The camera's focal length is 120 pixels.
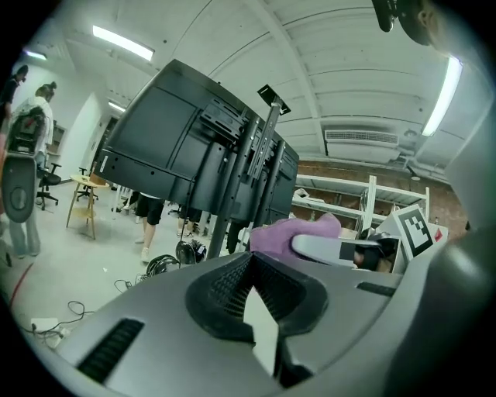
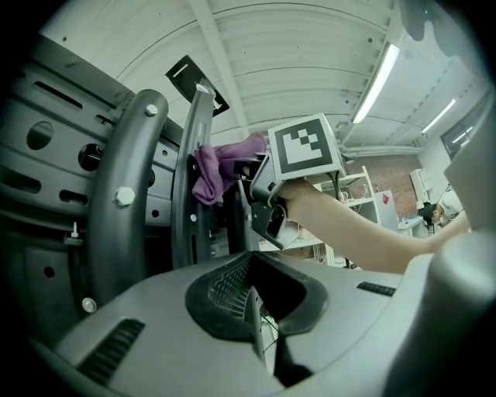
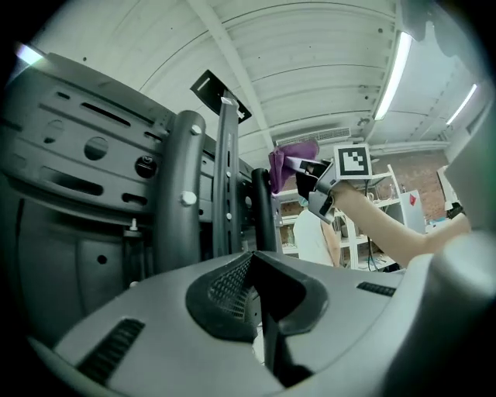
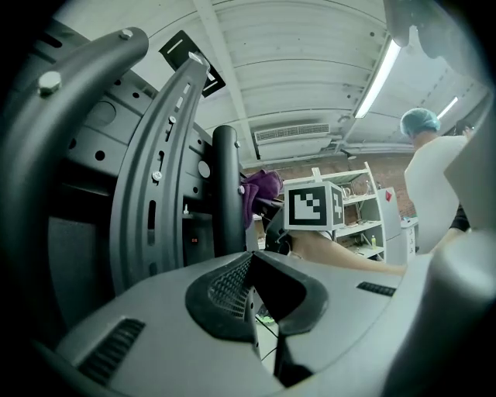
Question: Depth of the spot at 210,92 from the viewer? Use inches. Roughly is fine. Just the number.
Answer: 15

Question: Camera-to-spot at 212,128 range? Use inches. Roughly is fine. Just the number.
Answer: 69

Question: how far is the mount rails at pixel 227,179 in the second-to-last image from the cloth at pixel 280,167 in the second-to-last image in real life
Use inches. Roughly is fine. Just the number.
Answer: 5

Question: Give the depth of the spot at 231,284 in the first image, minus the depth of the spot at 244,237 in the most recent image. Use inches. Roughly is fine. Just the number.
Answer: -4

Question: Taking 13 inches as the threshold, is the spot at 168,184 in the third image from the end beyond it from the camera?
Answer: No

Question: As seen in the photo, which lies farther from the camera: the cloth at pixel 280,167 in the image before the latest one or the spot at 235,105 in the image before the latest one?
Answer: spot at 235,105 in the image before the latest one

